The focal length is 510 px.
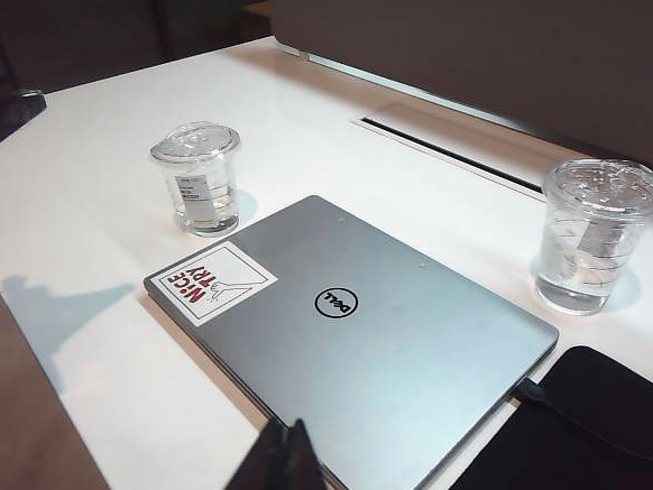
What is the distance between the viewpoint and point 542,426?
37.8 cm

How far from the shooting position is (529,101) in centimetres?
75.0

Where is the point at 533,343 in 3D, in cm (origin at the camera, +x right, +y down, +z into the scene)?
(17.2, 8.2, 42.4)

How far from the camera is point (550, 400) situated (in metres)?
0.39

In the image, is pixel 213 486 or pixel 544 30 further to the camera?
pixel 544 30

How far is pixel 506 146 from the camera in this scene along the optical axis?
2.476 feet

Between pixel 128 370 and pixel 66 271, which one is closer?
pixel 128 370

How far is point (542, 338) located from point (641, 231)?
0.386 ft

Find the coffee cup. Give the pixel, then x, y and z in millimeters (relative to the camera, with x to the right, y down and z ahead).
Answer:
(198,177), at (-135, -71, 539)

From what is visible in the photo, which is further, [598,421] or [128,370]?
[128,370]

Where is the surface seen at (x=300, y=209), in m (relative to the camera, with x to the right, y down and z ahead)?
(-0.031, -0.042, 0.598)

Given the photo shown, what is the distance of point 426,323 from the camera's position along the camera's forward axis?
446 mm

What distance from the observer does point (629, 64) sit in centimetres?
62.0

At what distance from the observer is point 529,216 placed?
0.60 meters

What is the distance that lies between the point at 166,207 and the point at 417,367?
0.39 meters

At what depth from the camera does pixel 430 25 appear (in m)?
0.82

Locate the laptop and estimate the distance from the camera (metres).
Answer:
(352, 334), 0.440 metres

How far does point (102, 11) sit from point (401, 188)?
2.42 metres

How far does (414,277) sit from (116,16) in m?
2.61
